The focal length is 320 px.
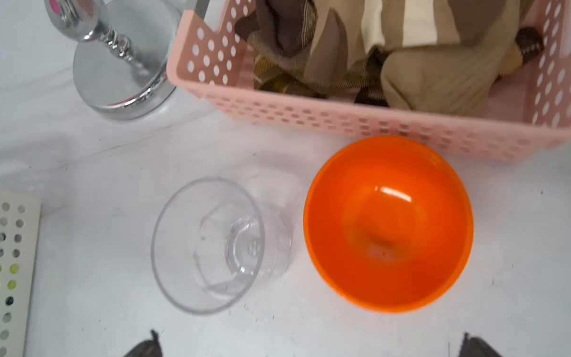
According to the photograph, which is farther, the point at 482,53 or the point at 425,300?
the point at 482,53

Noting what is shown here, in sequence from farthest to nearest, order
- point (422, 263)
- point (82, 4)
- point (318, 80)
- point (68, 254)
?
point (68, 254) > point (82, 4) > point (318, 80) > point (422, 263)

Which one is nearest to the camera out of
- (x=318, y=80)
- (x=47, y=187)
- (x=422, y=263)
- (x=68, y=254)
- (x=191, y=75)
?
(x=422, y=263)

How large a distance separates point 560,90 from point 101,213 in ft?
1.40

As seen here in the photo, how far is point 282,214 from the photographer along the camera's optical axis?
11.72 inches

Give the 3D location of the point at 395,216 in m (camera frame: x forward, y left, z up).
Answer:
(0.253, -0.089, -0.028)

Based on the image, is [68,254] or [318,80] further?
[68,254]

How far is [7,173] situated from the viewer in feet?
1.40

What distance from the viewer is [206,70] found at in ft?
0.98

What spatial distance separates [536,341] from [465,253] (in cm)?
9.6

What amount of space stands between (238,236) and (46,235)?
0.24 metres

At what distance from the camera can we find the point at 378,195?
0.26m

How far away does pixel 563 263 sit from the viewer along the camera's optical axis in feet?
0.72

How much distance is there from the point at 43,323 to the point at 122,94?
241 mm

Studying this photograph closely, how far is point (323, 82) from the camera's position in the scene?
25.3 cm

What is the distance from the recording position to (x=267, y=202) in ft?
1.00

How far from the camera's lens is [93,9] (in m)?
0.32

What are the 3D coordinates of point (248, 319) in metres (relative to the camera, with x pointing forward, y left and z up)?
(0.286, 0.032, -0.117)

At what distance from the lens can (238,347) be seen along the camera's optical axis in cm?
28.4

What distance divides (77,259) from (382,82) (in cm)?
35.5

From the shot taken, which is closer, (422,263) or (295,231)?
(422,263)

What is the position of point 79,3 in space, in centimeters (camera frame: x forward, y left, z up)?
(31.2, 19.2, 15.3)
